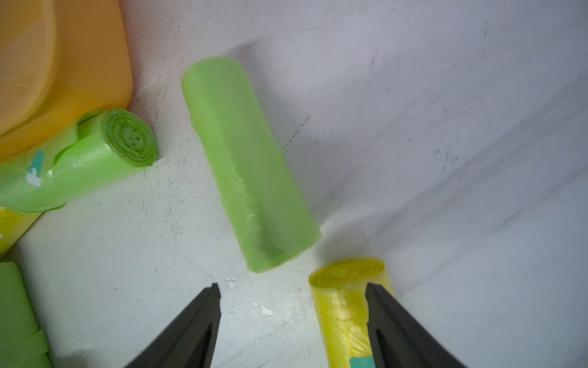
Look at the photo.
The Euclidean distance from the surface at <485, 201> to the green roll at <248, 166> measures 0.163 meters.
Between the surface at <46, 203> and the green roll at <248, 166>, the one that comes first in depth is the green roll at <248, 166>.
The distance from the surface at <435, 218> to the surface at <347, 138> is 0.083 meters.
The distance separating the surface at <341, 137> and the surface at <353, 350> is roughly 0.128 meters.
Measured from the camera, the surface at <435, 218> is 0.148 meters away.
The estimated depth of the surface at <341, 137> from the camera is 0.161 meters.
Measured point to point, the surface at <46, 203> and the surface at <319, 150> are 0.235 meters apart.
